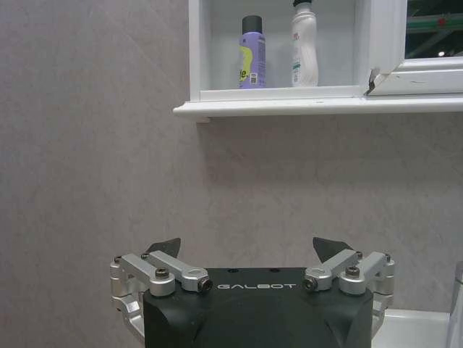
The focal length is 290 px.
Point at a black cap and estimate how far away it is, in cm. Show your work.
Pixel: (251, 22)
Edge pixels: (242, 24), (262, 24)
Apparent size = 262 - 242 = 20 px
Real size ≈ 3.2 cm
Depth = focal length * real size / apparent size = 290 * 3.2 / 20 = 46.4 cm
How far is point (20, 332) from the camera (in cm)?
69.2
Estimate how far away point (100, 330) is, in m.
0.66
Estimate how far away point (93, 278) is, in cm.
64.5
